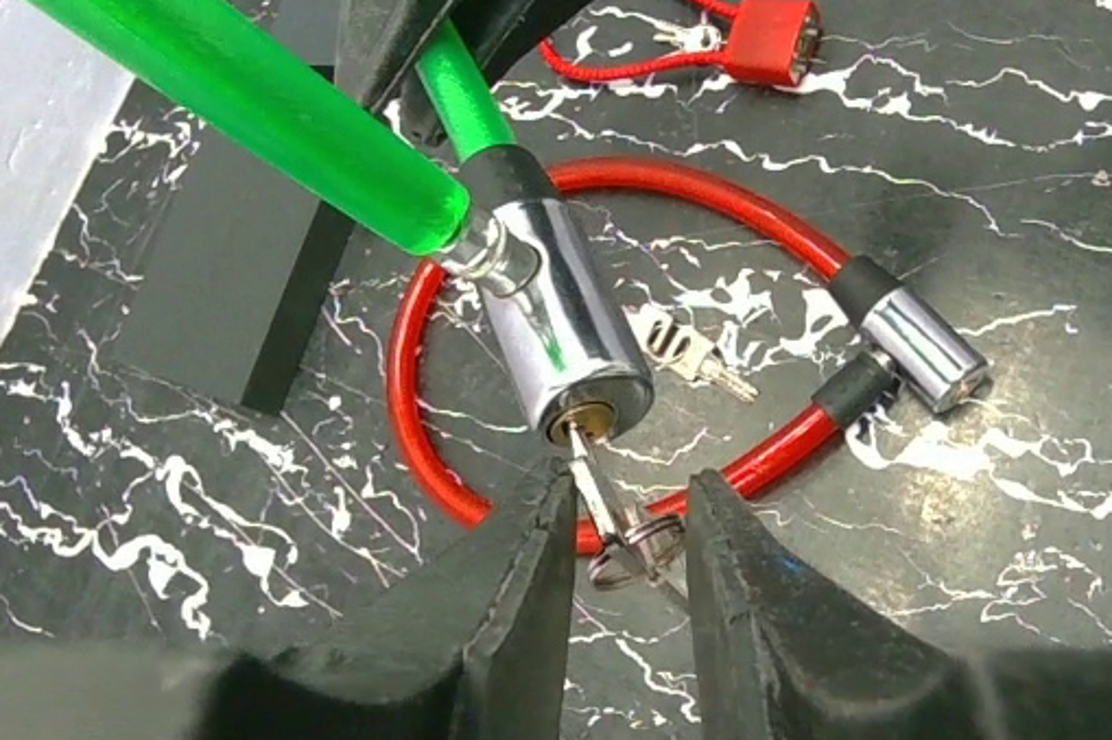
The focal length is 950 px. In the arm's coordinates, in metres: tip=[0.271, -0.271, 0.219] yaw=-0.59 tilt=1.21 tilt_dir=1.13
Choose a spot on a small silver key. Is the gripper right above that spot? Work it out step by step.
Small silver key: at (682, 350)
Where the gripper would land: (856, 583)
Error right in the picture ≈ -0.062 m
Error up in the picture ≈ 0.093 m
Picture right, in the arm's axes = (cos(yaw), sin(yaw)) = (cos(-0.59), sin(-0.59)) = (0.831, -0.556)
Picture up, in the arm's axes = (-sin(yaw), cos(yaw)) = (0.556, 0.831)
Move = error right × picture right + error up × picture up = -0.062 × (0.831, -0.556) + 0.093 × (0.556, 0.831) = (0.000, 0.112) m
Target = tip + move = (0.271, -0.271) + (0.000, 0.112) = (0.271, -0.159) m
Length of the move = √(0.000² + 0.112²) = 0.112 m
Lined up (within 0.02 m)? 0.112 ≥ 0.02, so no
